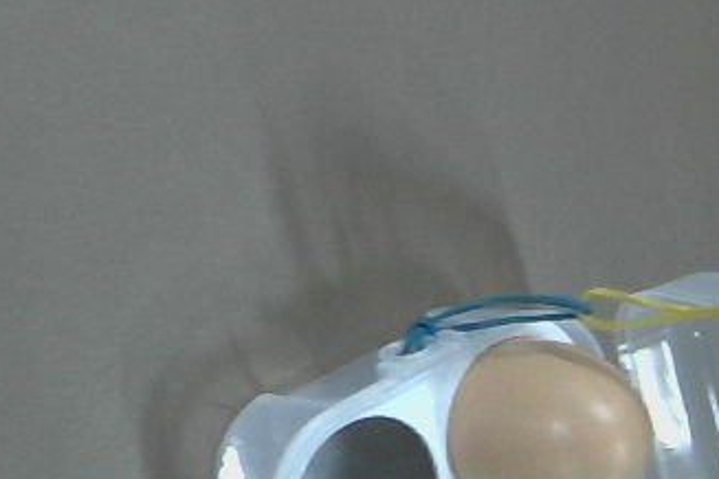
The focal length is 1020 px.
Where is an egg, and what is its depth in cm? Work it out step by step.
Pixel: (550, 442)
Edges: (448, 420), (651, 444)
Span in pixels = sqrt((651 - 448)^2 + (444 - 420)^2) = 204 px
Actual span: about 4.6 cm
Depth = focal length * actual span / span in pixels = 1020 * 4.6 / 204 = 23.0 cm
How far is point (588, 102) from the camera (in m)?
0.315
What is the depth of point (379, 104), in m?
0.280
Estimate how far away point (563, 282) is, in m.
0.307
